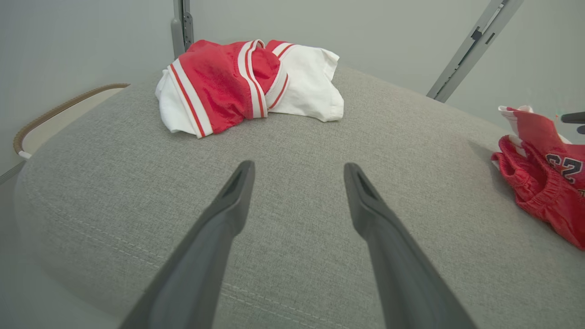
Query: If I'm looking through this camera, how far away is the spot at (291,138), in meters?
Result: I'd estimate 0.267 m.
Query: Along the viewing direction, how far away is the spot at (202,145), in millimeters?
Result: Its depth is about 234 mm.
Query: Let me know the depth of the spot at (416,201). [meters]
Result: I'd estimate 0.245 m.
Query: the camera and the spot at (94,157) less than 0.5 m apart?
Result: yep
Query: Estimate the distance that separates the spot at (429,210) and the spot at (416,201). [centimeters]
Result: About 1.6 cm apart.
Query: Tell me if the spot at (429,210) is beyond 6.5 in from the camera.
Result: yep
